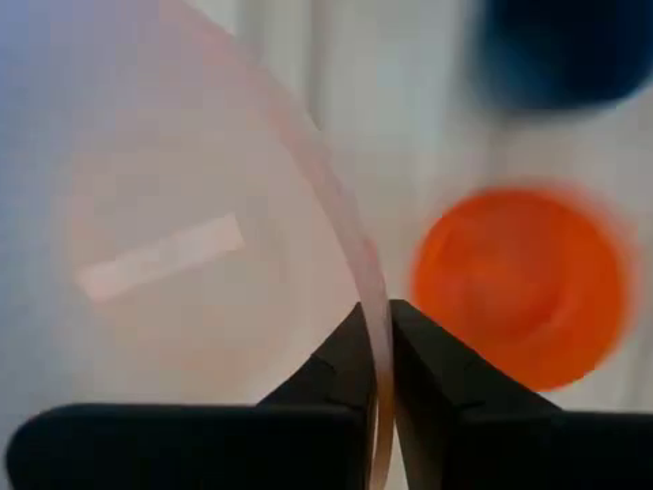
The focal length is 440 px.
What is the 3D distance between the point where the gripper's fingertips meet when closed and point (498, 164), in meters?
0.19

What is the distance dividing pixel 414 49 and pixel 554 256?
15.0 centimetres

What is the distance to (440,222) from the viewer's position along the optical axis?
272 mm

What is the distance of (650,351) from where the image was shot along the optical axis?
0.26 meters

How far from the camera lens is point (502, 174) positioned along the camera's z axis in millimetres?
263

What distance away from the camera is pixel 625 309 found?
0.25 m

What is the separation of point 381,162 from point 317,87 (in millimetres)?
62

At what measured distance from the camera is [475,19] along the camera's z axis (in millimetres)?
256

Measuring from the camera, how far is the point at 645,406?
10.20 inches

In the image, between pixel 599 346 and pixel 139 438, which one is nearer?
pixel 139 438

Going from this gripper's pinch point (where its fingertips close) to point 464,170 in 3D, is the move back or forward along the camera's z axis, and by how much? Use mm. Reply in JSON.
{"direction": "forward", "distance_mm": 158}

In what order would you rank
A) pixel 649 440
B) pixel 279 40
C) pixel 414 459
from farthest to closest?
1. pixel 279 40
2. pixel 414 459
3. pixel 649 440

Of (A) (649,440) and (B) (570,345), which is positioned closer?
(A) (649,440)

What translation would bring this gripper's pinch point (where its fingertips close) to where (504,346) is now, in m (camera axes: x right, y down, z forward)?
(0.098, 0.043, 0.160)

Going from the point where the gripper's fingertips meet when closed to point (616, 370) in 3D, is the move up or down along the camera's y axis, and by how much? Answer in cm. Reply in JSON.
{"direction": "down", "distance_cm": 5.6}

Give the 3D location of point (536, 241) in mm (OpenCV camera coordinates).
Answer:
(126, -2, 261)

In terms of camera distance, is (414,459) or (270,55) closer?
(414,459)

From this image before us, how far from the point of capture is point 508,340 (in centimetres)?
26.9

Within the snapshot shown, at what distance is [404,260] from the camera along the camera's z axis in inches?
10.94

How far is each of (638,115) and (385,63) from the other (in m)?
0.15

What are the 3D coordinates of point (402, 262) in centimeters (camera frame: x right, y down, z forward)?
(4.8, 1.1, 27.8)

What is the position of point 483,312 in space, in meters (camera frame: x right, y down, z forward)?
(0.098, 0.042, 0.271)

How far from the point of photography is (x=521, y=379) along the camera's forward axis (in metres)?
0.27

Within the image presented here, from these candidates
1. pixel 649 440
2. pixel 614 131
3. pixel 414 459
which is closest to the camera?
pixel 649 440

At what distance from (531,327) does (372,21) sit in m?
0.21

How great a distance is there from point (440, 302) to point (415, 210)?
0.06 m
